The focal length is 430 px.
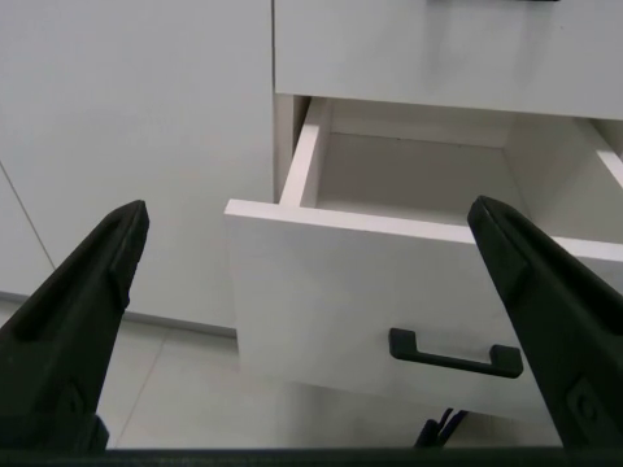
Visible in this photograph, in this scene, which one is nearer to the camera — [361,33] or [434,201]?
[361,33]

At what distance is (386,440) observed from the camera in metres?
0.67

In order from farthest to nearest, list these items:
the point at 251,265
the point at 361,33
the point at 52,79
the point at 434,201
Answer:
1. the point at 434,201
2. the point at 52,79
3. the point at 361,33
4. the point at 251,265

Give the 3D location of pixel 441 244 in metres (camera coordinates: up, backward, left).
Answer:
(-0.007, -0.289, -0.086)

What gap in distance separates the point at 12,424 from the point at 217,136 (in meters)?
0.43

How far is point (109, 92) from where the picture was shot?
0.45m

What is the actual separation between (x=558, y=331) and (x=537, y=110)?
38.8 cm

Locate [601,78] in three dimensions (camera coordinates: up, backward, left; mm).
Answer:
(138, -397, -256)

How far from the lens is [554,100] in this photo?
412mm

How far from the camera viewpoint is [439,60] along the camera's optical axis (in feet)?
1.30

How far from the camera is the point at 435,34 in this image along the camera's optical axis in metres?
0.39

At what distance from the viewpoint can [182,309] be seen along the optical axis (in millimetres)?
669

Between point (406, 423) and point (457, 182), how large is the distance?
38.5cm

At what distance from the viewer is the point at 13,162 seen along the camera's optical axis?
52.6 centimetres

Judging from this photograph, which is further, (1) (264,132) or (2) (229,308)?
(2) (229,308)

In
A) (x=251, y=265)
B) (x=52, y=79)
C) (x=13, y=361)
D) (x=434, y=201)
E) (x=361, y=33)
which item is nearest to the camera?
(x=13, y=361)

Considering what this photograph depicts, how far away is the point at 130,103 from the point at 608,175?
19.22 inches

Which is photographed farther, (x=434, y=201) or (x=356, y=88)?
(x=434, y=201)

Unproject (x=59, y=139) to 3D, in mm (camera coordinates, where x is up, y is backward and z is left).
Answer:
(114, -494, 306)

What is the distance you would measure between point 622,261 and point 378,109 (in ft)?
1.49

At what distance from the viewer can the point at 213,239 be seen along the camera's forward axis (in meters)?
0.57

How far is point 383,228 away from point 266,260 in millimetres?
90

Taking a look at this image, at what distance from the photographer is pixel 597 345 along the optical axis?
81 millimetres
